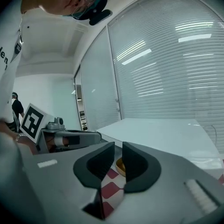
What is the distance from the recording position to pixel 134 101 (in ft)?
1.77

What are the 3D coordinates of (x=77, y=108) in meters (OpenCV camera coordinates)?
(-1.377, -0.125, 2.497)

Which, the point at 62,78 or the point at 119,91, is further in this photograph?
the point at 62,78

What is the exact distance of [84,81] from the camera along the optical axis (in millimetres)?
1428

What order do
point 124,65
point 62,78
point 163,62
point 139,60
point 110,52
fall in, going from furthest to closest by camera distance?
point 62,78 > point 110,52 > point 124,65 > point 139,60 > point 163,62

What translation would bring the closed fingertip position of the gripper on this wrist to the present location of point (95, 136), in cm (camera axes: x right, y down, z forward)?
(-4.7, 0.7, 4.3)

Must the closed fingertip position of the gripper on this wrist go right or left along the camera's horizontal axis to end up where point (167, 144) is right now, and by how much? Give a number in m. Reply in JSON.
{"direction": "right", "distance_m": 0.145}

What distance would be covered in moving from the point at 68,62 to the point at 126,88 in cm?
313.3

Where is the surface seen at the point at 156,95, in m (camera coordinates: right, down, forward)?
(0.313, -0.113, 0.394)

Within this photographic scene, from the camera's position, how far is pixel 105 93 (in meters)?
0.84

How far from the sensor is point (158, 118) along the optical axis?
16.05 inches

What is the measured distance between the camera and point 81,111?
99.61 inches

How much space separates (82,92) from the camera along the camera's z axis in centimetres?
158.9

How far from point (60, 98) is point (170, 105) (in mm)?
2957

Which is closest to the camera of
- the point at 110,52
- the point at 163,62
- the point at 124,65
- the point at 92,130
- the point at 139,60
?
the point at 163,62

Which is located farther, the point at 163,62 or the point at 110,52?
the point at 110,52

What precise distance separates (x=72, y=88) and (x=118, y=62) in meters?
2.43

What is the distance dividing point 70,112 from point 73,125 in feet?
1.70

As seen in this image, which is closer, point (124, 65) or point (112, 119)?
point (124, 65)

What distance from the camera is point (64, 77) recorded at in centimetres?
215.6

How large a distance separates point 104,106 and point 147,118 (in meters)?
0.59

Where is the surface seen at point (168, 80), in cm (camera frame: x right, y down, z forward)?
(36.3, -20.9, 31.2)

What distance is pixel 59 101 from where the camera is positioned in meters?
2.12

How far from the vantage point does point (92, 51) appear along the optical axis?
3.198 feet

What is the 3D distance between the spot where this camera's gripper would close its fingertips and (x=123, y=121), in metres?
0.36

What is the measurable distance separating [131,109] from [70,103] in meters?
2.52

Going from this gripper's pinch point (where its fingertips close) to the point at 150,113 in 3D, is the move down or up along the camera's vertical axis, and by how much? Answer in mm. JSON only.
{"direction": "up", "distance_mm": 38}
